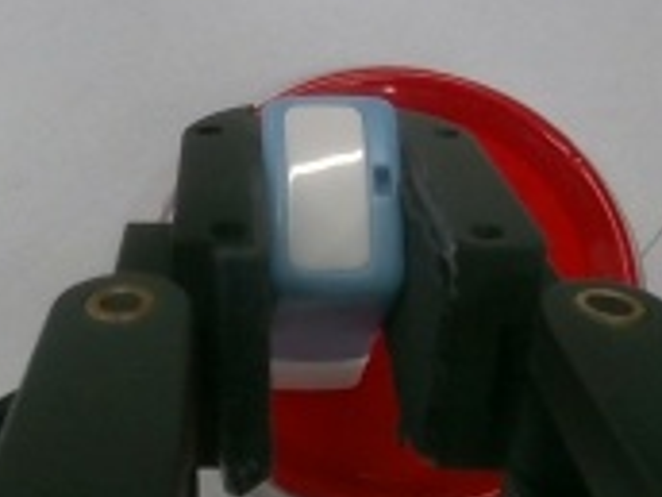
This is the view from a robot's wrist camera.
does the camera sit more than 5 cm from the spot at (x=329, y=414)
yes
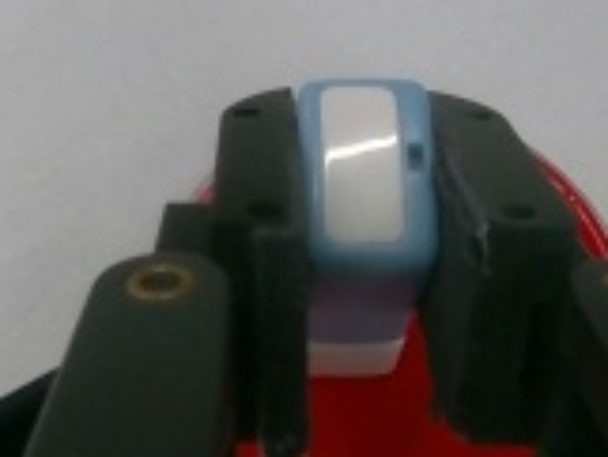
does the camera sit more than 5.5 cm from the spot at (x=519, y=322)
yes
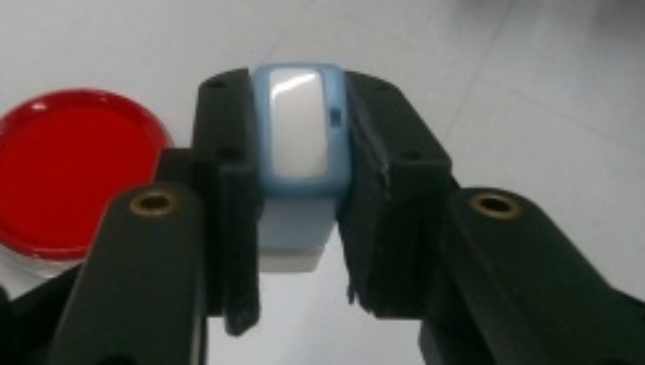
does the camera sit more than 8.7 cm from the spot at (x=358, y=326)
yes
